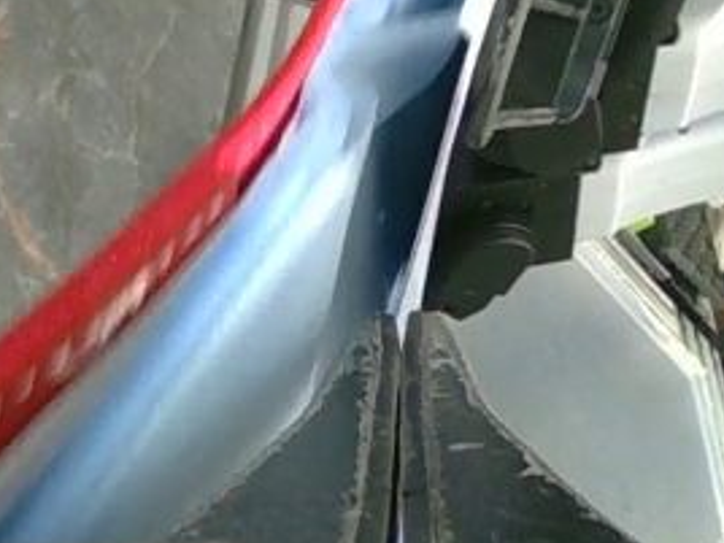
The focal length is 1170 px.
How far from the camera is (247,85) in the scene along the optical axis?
580 millimetres

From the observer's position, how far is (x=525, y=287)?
75.3cm

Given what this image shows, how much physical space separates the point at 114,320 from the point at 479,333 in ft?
1.898

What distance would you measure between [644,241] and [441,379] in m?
0.933

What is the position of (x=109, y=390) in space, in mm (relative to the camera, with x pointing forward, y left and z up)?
(92, 19, -9)

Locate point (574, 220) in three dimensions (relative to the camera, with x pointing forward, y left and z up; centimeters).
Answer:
(44.4, -8.1, 2.0)

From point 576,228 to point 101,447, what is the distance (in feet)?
1.230

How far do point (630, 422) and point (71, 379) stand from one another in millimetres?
746

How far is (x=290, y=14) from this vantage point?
0.655 meters

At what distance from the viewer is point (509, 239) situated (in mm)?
429

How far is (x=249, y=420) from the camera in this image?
0.353ft

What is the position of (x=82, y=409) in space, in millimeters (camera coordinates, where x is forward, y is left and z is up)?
(92, 21, -10)

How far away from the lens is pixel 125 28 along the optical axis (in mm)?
515

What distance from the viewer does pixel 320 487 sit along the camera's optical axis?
90mm

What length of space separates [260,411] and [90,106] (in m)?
0.384

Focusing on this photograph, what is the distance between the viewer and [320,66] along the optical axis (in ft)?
0.378

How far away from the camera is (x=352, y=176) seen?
0.116 metres

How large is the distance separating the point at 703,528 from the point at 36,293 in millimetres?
575
